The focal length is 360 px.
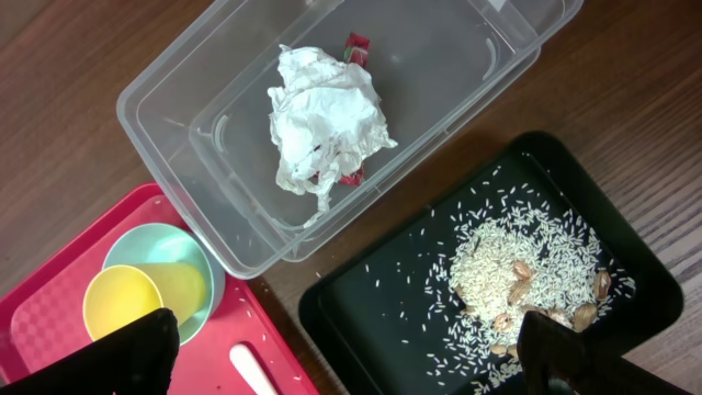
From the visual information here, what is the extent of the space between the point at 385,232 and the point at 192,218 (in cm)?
17.5

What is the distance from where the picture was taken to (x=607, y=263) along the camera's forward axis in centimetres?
31.6

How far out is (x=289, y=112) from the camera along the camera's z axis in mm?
312

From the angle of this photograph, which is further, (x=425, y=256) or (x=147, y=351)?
(x=425, y=256)

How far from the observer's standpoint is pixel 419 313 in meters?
0.339

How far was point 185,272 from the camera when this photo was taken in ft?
1.047

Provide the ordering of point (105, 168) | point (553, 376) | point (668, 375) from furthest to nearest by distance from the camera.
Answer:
1. point (105, 168)
2. point (668, 375)
3. point (553, 376)

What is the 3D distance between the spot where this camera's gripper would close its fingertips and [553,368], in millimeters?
49

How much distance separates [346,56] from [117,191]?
294 millimetres

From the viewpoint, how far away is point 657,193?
1.030ft

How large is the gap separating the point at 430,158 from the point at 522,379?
0.723 ft

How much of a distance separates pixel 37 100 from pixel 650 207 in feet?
2.162

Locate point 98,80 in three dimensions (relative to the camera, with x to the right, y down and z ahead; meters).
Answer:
(-0.288, -0.134, 0.407)

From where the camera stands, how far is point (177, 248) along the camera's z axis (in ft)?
1.146

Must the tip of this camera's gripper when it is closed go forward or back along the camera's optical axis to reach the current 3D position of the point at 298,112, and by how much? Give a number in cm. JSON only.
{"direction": "forward", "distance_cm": 21.5}

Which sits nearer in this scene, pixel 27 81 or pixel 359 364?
pixel 359 364

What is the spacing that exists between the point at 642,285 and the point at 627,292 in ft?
0.040

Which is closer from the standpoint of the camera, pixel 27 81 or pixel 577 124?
pixel 577 124

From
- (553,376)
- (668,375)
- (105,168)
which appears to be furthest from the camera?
(105,168)

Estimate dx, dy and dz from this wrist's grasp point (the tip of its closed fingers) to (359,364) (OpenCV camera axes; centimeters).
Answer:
(1.1, 13.0, 25.3)

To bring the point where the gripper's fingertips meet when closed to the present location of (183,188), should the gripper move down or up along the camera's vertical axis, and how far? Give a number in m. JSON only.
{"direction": "up", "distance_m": 0.041}

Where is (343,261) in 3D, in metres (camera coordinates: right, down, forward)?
(-0.004, 0.065, 0.354)

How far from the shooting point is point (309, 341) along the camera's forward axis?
35.6cm

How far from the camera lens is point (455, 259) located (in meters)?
0.336

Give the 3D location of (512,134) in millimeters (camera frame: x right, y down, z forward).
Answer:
(156, -58, 335)

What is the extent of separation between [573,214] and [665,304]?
0.097m

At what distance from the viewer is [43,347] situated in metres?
0.401
